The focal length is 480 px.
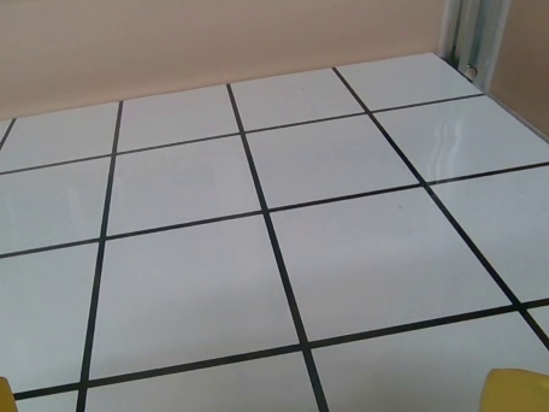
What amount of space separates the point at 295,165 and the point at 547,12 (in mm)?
248

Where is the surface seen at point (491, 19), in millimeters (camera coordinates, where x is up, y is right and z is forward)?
(167, 195, 449)

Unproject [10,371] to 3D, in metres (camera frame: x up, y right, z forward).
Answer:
(-0.077, -0.123, 0.208)

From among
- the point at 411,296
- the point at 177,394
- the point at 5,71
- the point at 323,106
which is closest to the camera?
the point at 177,394

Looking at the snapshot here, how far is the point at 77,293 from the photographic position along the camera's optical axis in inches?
9.66

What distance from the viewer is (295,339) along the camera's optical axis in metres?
0.22

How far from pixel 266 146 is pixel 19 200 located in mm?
180

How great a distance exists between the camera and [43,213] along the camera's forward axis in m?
0.30

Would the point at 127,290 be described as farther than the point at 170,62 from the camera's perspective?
No

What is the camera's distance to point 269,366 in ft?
0.68

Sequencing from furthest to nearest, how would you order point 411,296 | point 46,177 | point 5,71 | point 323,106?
point 5,71
point 323,106
point 46,177
point 411,296

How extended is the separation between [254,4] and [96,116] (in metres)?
0.18

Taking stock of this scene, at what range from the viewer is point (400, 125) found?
1.196 ft

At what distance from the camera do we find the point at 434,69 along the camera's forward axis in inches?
17.42

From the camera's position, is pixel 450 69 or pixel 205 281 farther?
pixel 450 69

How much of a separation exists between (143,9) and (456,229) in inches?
12.91

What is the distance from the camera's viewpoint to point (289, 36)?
0.46 metres

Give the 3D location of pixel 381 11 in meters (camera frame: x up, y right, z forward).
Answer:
(0.183, 0.100, 0.464)

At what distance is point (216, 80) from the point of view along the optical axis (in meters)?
0.47

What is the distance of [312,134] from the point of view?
363 millimetres

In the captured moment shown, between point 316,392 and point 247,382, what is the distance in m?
0.03

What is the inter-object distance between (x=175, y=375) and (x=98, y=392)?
0.03 metres
